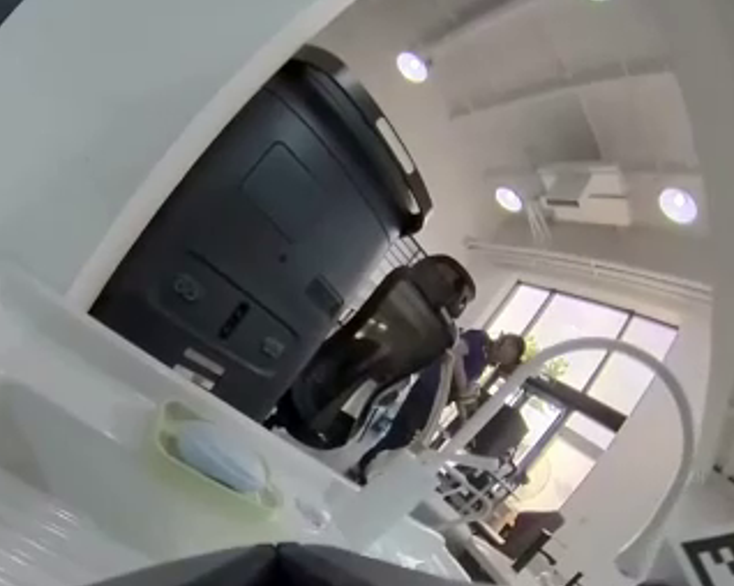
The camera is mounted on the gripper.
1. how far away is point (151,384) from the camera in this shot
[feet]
Roughly 0.8 feet
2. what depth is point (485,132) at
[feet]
Roughly 19.9 feet
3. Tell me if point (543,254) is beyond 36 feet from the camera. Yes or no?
No
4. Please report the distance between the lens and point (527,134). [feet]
Roughly 18.7 feet
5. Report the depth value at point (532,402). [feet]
Roughly 18.1 feet
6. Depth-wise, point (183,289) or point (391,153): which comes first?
Point (183,289)
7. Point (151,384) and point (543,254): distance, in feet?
Roughly 23.1 feet
